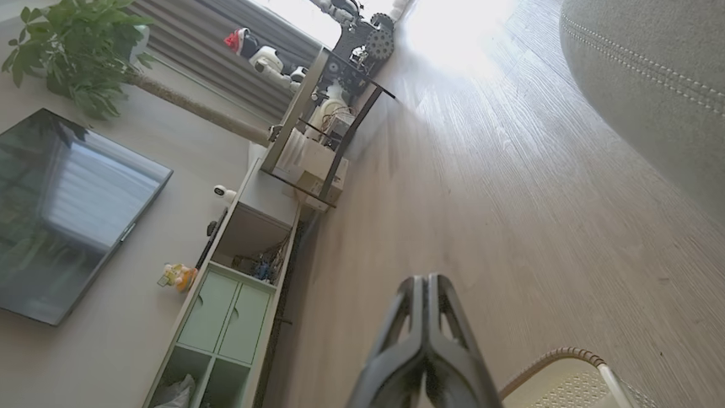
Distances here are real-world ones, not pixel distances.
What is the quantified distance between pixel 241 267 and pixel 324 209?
590mm

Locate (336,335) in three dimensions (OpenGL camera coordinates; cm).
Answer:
(-9.0, -47.8, -152.5)

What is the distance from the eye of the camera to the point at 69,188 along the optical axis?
2294 millimetres

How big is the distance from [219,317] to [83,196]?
42.60 inches

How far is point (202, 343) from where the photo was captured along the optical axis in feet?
5.498

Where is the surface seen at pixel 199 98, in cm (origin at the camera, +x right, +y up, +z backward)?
(-126.7, 82.9, -353.6)

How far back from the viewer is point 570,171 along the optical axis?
75.9 centimetres

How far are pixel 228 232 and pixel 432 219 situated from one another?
152.9cm

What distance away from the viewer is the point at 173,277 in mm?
2104

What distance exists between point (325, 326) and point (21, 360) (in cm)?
111.7

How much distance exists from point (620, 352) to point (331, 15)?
311.3 centimetres

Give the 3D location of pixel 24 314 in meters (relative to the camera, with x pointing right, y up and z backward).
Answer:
(-1.290, -0.429, -1.753)

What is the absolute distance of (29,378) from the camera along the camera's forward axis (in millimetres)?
1642

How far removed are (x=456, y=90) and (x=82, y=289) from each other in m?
1.765

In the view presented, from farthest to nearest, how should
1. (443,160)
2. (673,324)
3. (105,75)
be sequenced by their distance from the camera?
(105,75) > (443,160) > (673,324)

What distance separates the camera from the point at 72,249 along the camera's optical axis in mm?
2051

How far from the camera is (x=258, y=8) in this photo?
11.748 feet

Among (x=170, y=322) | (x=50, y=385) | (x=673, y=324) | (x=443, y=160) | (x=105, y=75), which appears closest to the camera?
(x=673, y=324)

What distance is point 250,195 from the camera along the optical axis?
239.2 centimetres

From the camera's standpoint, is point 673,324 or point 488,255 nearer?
point 673,324

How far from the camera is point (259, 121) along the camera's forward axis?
11.879ft

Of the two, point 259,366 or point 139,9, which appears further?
point 139,9

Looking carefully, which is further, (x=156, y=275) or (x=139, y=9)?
(x=139, y=9)
